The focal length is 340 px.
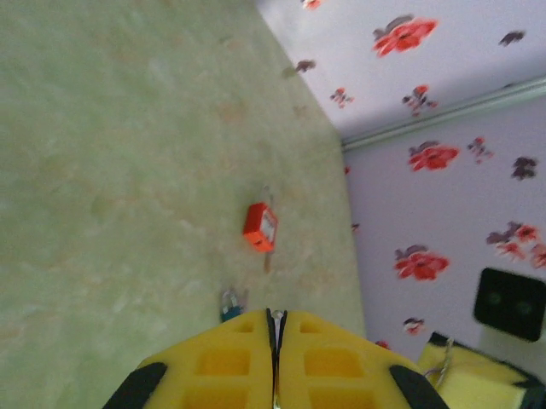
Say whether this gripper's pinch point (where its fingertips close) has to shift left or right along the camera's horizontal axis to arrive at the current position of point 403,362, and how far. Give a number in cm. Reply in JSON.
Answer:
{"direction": "right", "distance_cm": 2.4}

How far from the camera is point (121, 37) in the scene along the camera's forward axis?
28.2cm

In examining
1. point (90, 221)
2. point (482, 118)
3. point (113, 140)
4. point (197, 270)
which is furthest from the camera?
point (482, 118)

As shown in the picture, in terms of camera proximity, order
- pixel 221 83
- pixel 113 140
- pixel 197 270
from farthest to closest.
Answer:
1. pixel 221 83
2. pixel 197 270
3. pixel 113 140

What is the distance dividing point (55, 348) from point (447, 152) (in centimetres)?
87.3

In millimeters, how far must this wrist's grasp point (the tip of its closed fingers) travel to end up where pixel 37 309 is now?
157

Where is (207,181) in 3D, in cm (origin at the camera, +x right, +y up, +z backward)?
(-6.7, 2.3, -34.4)

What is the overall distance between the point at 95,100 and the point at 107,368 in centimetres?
18.4

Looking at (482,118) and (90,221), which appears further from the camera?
(482,118)

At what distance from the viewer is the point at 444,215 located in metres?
0.783

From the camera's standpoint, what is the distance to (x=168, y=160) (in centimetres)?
29.9

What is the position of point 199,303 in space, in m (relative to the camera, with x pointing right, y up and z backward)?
(-0.064, -0.087, -0.292)

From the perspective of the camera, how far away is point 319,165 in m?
0.706

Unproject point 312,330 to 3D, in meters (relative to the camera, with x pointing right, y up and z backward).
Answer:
(0.009, -0.030, -0.078)

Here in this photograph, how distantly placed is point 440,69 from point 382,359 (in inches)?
32.18

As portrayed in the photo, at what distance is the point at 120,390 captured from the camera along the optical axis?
2.18 inches

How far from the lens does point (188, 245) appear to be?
297 millimetres

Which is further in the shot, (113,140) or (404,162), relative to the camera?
(404,162)

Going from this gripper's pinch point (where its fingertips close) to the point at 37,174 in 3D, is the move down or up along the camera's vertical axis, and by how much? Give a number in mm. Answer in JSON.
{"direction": "up", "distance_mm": 48}

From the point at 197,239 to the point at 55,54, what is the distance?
6.97 inches

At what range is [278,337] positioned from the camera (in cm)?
7.4

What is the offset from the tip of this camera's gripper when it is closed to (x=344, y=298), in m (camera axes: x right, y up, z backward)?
(0.137, -0.154, -0.554)

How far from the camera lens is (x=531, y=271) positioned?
67.1cm

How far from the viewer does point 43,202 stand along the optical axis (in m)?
0.196

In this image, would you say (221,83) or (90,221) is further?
(221,83)

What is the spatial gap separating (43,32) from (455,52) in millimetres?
735

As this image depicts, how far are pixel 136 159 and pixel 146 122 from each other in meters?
0.039
